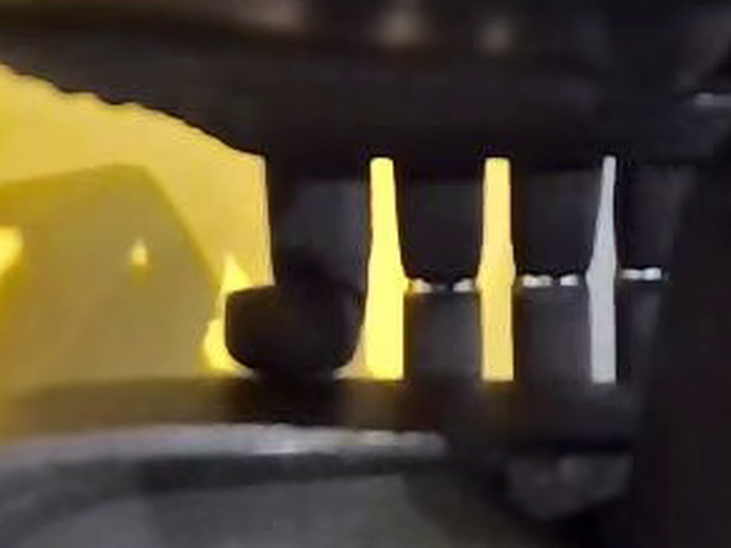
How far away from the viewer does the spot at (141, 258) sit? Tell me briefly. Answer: Somewhere near 15.3 cm.
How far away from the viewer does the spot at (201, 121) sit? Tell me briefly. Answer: Somewhere near 8.3 cm.
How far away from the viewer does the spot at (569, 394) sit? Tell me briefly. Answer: Somewhere near 9.4 cm.
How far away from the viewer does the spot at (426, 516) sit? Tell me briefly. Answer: Somewhere near 8.9 cm.
